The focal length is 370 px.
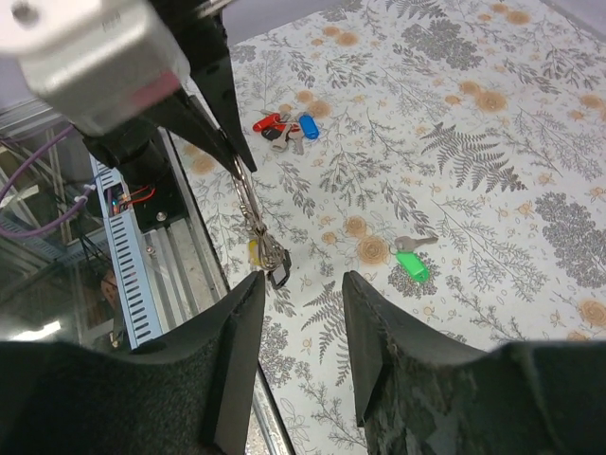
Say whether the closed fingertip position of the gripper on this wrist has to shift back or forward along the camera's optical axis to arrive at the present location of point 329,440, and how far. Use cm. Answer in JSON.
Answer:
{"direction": "forward", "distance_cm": 22.4}

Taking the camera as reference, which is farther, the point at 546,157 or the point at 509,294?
the point at 546,157

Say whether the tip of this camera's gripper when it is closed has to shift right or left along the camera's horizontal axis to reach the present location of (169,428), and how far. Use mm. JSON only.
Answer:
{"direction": "left", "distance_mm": 20}

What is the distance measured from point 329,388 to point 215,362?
35.7cm

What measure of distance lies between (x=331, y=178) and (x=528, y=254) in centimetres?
26.7

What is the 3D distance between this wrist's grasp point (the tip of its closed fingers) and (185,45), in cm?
11.4

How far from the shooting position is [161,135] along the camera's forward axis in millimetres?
598

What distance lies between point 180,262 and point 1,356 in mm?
478

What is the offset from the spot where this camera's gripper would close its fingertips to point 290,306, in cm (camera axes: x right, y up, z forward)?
(-1.9, -7.1, 29.6)

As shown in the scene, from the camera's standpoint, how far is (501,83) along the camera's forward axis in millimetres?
578

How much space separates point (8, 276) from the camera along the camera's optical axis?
512 millimetres

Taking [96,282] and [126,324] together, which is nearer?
[126,324]

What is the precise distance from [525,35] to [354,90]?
31.4 centimetres

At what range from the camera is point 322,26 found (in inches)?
27.55

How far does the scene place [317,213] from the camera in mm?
503

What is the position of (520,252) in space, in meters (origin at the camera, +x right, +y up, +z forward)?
(0.259, -0.025, 0.445)

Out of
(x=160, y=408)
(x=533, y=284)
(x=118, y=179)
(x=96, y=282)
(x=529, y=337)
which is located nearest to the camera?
(x=160, y=408)

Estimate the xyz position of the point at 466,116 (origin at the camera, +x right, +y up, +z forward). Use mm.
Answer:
(241, 174, 555)

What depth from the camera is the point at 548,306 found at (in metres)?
0.410

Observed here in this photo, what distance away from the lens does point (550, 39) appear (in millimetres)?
614

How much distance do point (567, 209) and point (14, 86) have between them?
92.0 cm

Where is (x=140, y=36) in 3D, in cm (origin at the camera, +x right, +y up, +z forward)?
(-4.5, 5.3, 9.9)

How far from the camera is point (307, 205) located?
51.1 cm

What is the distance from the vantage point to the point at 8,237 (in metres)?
0.540

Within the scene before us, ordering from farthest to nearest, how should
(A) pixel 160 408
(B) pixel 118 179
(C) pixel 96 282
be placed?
(B) pixel 118 179 > (C) pixel 96 282 > (A) pixel 160 408

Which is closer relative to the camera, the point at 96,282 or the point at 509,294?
the point at 509,294

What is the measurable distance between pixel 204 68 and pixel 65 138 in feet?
1.980
